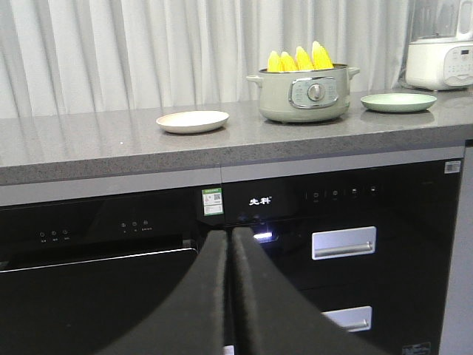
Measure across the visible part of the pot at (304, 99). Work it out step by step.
Real size: about 12.3 cm
Edges: (302, 71), (306, 121)
Size in the image = sqrt((306 - 302)^2 + (121 - 71)^2) = 50 px
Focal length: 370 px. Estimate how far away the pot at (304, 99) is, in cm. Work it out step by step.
Depth = focal length * real size / size in the image = 370 * 12.3 / 50 = 91.0 cm
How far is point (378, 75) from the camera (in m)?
1.45
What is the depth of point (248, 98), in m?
1.41
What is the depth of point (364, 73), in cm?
145.0
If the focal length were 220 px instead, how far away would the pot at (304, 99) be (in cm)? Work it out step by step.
Depth = focal length * real size / size in the image = 220 * 12.3 / 50 = 54.1 cm
